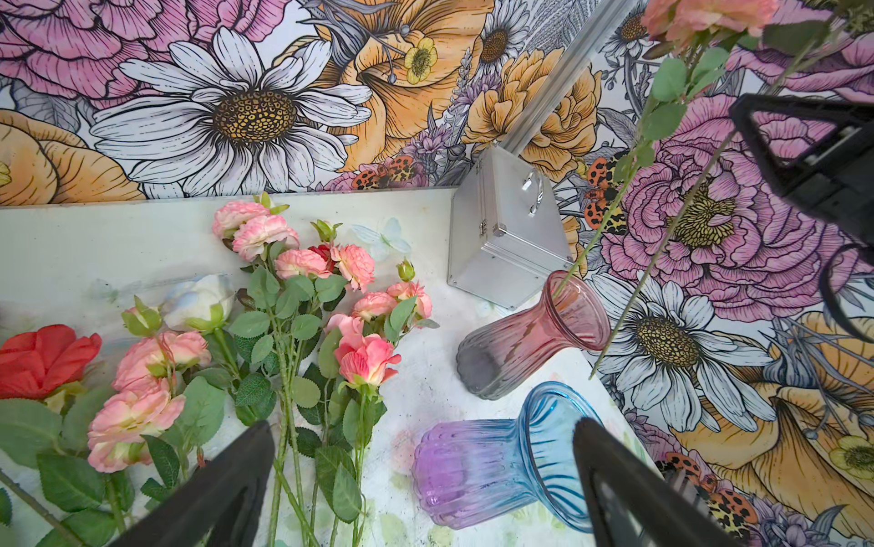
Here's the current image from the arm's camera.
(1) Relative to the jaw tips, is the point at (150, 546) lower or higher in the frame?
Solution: In the frame, the point at (150, 546) appears lower than the jaw tips.
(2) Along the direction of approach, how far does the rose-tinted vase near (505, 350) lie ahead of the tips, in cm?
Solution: That'd be 27.0 centimetres.
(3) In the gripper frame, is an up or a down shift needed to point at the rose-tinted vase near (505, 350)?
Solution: Move the gripper down.
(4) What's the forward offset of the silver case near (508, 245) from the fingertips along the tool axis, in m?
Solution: 0.400 metres more.
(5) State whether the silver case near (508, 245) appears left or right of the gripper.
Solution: Hmm, right.
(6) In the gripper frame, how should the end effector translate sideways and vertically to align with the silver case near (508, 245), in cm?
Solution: It's 13.2 centimetres right and 11.3 centimetres down.
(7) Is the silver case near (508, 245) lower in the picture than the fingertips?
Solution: No.
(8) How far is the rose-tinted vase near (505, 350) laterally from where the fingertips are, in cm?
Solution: Looks like 10.9 centimetres right.
